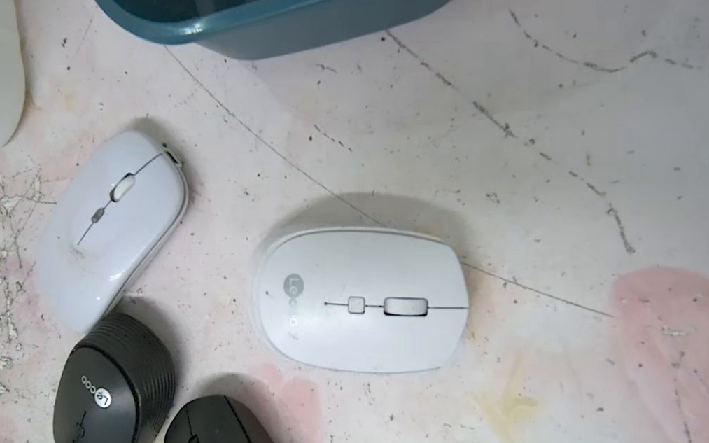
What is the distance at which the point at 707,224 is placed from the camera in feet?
0.589

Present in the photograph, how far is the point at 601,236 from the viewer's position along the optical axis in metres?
0.189

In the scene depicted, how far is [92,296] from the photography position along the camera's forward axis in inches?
9.09

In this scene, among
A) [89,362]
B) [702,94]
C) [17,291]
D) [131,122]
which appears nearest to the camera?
[702,94]

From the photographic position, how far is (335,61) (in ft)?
0.722

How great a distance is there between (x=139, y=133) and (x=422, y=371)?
17.4 cm

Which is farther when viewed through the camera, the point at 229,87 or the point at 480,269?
the point at 229,87

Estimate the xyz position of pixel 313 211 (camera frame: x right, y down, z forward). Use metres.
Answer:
(-0.020, -0.004, 0.222)

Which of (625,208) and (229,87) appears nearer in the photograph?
(625,208)

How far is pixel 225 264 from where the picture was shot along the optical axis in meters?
0.235

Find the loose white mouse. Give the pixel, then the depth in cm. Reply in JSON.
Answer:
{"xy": [359, 301], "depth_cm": 18.5}

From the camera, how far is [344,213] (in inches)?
8.58

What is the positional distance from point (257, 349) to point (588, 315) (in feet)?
0.486

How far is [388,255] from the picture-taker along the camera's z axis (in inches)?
7.38

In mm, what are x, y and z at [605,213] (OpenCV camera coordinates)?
(95, -2, 189)

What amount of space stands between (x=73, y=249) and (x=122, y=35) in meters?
0.109

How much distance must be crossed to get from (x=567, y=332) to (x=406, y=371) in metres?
0.065

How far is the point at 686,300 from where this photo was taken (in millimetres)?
180
